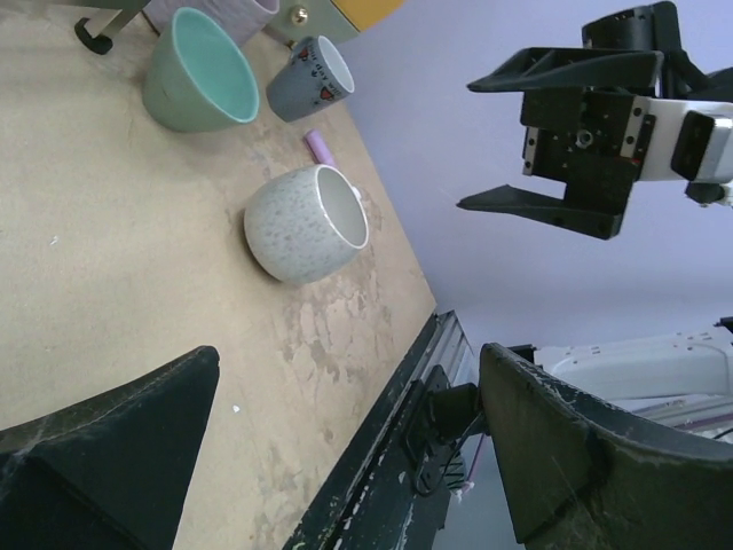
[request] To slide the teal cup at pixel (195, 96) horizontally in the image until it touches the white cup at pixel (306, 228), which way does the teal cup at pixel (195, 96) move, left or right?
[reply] Right
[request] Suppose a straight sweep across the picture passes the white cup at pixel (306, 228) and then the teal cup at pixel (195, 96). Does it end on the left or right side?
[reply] Left
